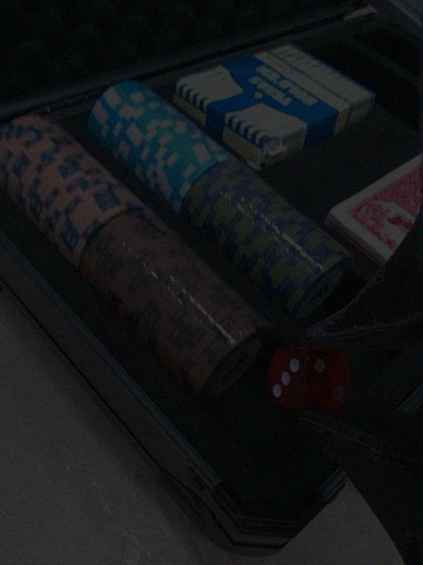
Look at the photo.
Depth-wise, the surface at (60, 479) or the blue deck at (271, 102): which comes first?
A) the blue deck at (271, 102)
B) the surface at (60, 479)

B

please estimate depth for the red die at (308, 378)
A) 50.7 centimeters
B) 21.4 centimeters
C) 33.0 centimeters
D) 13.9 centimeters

D

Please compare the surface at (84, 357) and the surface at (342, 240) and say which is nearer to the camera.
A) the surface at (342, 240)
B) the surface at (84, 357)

B

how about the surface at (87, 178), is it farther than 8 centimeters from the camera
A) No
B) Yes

B

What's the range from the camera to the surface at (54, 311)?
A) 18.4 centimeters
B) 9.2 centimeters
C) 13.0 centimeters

A

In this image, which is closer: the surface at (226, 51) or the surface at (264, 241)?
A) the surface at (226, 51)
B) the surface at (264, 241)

B

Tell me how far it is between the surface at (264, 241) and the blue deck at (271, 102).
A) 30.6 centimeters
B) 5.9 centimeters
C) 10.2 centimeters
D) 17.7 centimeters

C

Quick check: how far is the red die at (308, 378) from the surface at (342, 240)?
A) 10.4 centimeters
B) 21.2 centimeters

A

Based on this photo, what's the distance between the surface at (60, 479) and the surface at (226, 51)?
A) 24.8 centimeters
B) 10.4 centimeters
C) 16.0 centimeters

A

